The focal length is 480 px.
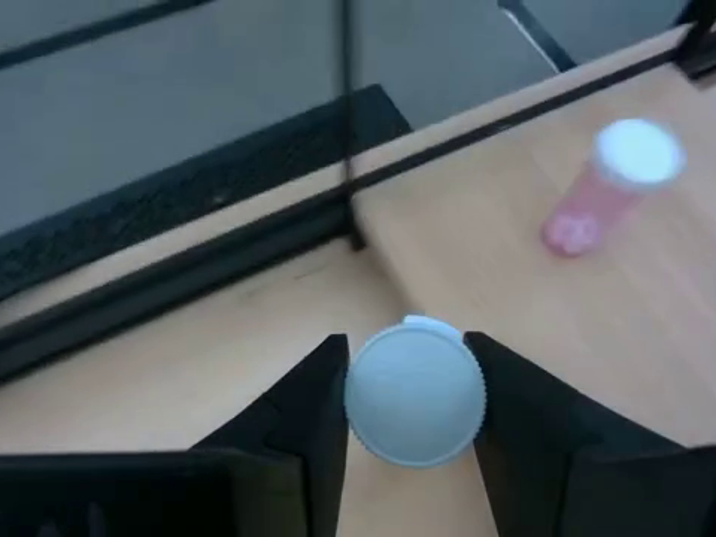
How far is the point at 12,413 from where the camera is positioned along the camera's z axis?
0.735 feet

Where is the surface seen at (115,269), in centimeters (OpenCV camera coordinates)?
(-12.2, 0.0, 24.1)

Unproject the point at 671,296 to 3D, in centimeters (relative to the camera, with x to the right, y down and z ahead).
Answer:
(13.6, 1.2, 20.7)

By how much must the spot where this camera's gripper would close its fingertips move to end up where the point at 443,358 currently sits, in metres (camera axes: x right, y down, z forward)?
(0.006, -0.004, -0.021)

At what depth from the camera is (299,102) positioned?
140.9 cm

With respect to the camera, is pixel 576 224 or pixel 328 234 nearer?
pixel 576 224

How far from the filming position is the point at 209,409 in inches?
8.92

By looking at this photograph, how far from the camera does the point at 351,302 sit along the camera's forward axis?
0.821ft

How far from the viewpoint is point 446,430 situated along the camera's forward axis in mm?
86

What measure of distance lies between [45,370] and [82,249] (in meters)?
0.367

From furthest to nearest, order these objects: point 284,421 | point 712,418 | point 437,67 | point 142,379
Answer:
point 437,67 > point 142,379 > point 712,418 > point 284,421

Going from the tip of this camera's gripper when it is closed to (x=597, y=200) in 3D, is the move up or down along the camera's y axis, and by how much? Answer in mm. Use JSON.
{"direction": "up", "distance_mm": 45}

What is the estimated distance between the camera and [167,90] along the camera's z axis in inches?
55.96

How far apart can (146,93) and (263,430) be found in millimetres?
1575

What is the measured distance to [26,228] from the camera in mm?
561

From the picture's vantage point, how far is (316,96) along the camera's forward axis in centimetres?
142.1

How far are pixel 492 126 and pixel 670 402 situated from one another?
166 mm

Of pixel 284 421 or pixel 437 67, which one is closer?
pixel 284 421

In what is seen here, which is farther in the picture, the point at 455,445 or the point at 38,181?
the point at 38,181

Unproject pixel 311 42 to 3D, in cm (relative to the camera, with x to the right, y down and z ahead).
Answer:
(-14.7, -70.4, 150.6)

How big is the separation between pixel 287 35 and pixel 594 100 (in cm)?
146.4

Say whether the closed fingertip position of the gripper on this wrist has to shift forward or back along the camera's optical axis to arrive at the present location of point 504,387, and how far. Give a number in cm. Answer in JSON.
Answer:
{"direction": "back", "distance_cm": 3.0}

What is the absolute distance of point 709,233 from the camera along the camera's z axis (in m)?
0.220

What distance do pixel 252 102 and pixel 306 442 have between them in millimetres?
1465

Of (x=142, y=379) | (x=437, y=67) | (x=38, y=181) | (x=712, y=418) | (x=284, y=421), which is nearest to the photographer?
(x=284, y=421)

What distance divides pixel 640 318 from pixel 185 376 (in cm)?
20.7

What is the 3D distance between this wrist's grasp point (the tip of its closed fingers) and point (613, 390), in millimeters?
125
